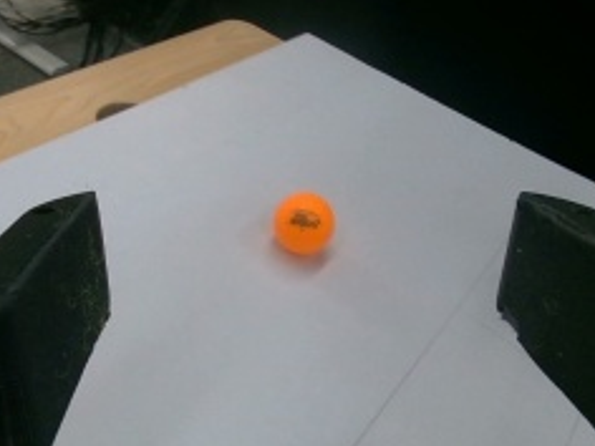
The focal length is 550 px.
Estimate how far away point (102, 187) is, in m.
0.38
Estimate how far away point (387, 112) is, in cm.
53.0
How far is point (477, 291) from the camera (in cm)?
37.8
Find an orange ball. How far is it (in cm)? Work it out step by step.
Position in the image: (303, 220)
Endpoints: (305, 192), (305, 253)
Apparent span = 253 - 192 = 61 px
Real span: about 3.9 cm
Depth = focal length * real span / apparent span = 550 * 3.9 / 61 = 35.2 cm
